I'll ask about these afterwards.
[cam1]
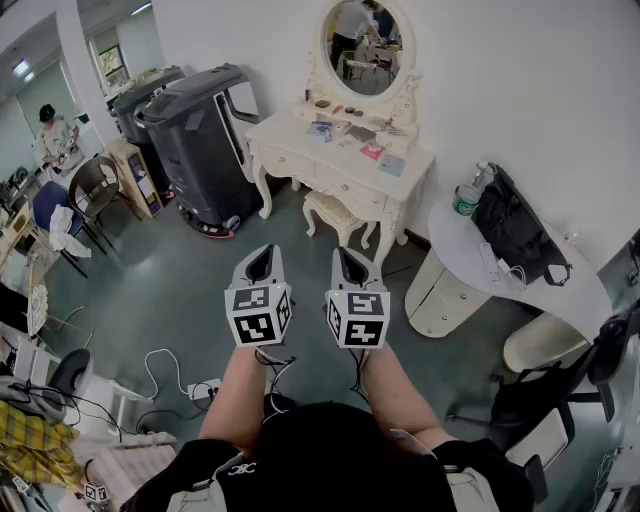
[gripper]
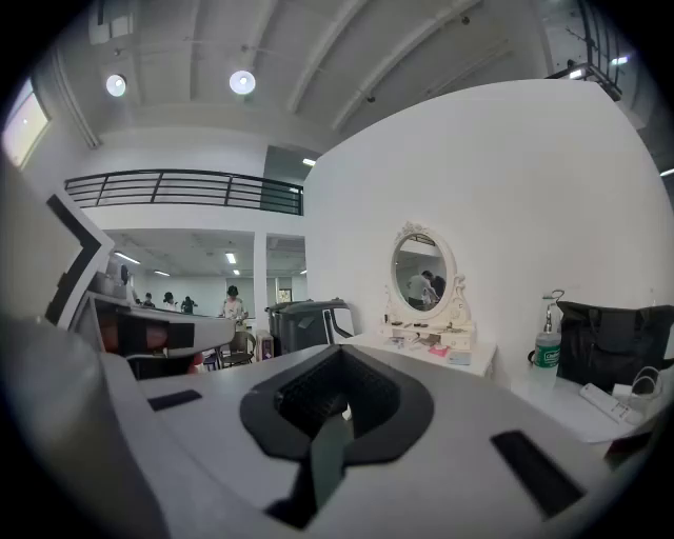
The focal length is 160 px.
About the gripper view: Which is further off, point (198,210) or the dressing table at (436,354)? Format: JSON {"answer": "point (198,210)"}
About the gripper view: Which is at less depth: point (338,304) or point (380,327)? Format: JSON {"answer": "point (380,327)"}
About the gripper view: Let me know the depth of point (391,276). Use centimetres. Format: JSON {"answer_cm": 124.9}
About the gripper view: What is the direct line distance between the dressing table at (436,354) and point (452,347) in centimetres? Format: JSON {"answer_cm": 11.5}
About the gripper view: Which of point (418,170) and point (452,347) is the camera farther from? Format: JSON {"answer": "point (418,170)"}
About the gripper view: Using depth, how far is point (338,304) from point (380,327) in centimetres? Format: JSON {"answer_cm": 43.5}
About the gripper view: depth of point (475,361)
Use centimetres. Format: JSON {"answer_cm": 53.2}
